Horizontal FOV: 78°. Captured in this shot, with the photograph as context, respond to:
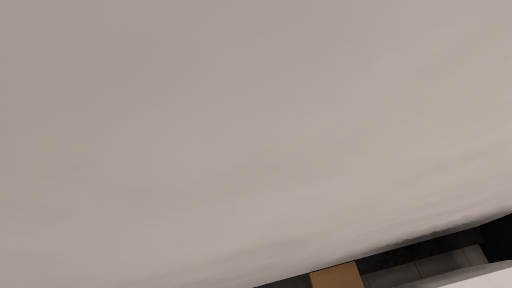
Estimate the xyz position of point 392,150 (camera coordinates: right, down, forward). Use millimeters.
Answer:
(137, 7, 317)

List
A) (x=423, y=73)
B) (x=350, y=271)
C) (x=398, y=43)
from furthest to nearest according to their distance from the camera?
(x=350, y=271) → (x=423, y=73) → (x=398, y=43)

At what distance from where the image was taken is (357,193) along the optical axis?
17.32 inches

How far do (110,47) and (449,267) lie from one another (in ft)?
7.279

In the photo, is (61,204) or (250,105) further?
(61,204)

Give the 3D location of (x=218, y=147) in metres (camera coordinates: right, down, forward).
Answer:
(-0.026, 0.002, 0.223)

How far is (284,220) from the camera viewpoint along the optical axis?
0.479 meters

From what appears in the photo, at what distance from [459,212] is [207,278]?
0.784 meters

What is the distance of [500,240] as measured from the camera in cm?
168.6

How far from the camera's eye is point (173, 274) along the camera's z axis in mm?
682

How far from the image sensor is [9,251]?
30.7 cm

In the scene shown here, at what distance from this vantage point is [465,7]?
0.513 ft

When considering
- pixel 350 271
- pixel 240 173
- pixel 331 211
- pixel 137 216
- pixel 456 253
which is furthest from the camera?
pixel 456 253

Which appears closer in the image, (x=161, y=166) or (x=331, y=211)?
(x=161, y=166)

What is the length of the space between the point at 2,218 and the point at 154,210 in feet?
0.377

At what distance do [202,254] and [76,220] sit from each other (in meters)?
0.316

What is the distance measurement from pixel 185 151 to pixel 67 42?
0.108 metres

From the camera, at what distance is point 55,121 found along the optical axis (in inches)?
6.20

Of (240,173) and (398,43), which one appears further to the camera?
(240,173)

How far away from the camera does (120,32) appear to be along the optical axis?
0.399ft

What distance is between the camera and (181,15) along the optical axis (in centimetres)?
12.1

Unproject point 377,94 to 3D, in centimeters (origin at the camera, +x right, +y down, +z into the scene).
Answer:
(8.1, -3.3, 21.1)

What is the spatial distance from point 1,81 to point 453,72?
0.819ft
